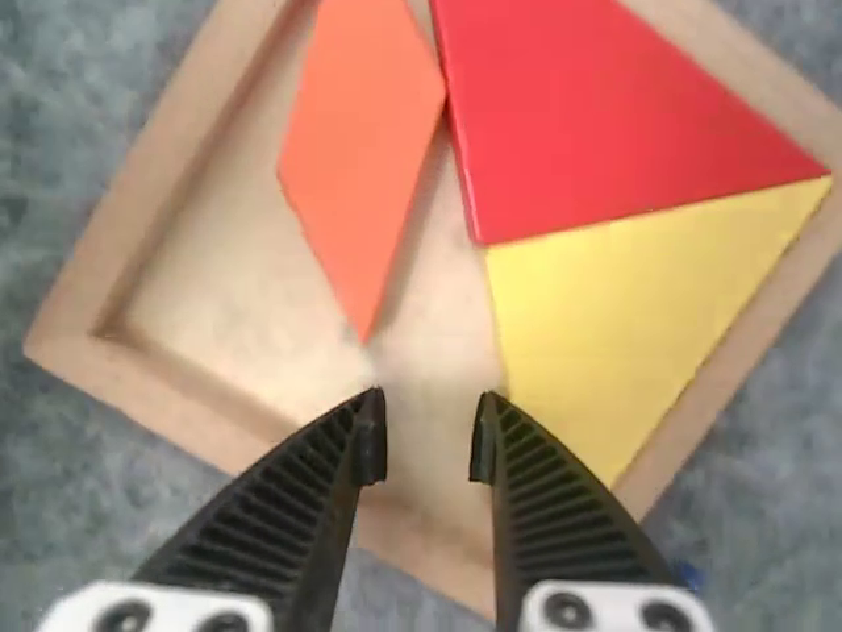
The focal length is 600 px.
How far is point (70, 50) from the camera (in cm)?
11.4
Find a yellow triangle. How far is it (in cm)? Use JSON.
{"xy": [632, 303], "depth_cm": 11.8}
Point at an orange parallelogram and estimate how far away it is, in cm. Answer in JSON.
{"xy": [358, 145], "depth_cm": 11.1}
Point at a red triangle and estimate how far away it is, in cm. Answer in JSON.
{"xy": [592, 105], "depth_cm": 11.1}
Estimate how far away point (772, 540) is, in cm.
13.5
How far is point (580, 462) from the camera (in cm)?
9.9
